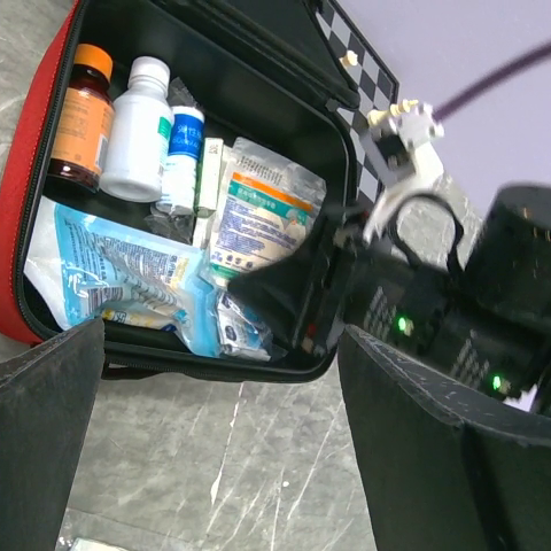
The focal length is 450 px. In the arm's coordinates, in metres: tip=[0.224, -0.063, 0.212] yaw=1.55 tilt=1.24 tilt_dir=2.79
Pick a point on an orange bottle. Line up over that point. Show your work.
Orange bottle: pixel (85, 123)
Going straight down, the gripper lands at: (21, 353)
Gap right in the image ~ 0.003 m
Gap up in the image ~ 0.142 m
Image right, in the arm's axes = (cos(yaw), sin(yaw)) = (cos(1.55), sin(1.55)) = (0.021, 1.000)
Image up, in the arm's axes = (-sin(yaw), cos(yaw)) = (-1.000, 0.021)
Move = gap right * image right + gap up * image up = 0.003 * (0.021, 1.000) + 0.142 * (-1.000, 0.021) = (-0.142, 0.006) m
Target = tip + move = (0.224, -0.063) + (-0.142, 0.006) = (0.082, -0.057) m
Distance to move = sqrt((-0.142)**2 + 0.006**2) = 0.142 m
Lined up before the move (within 0.02 m)? 0.142 >= 0.02, so no
